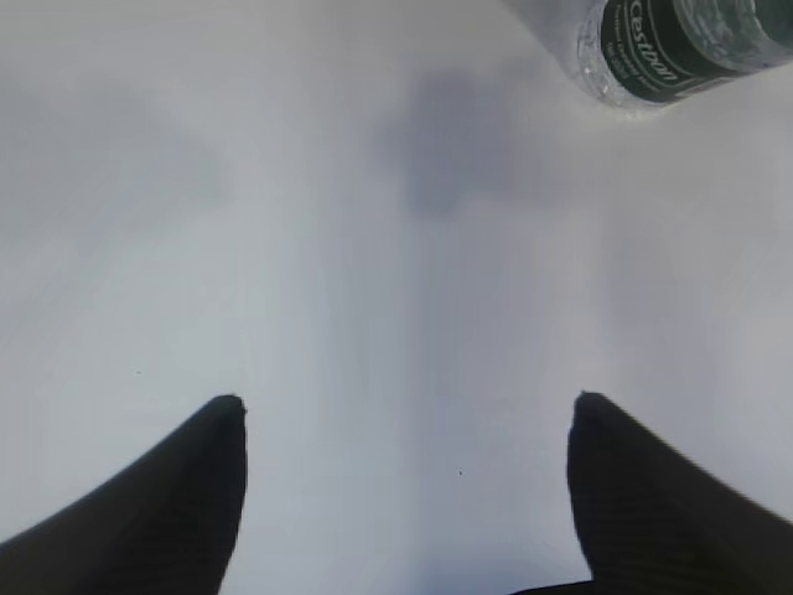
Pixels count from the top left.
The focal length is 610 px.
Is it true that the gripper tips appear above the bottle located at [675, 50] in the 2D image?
no
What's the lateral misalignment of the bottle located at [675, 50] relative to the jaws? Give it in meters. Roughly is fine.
0.10 m right
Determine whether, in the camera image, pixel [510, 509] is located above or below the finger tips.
below
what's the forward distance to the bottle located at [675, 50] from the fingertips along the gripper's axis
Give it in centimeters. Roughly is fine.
approx. 13 cm
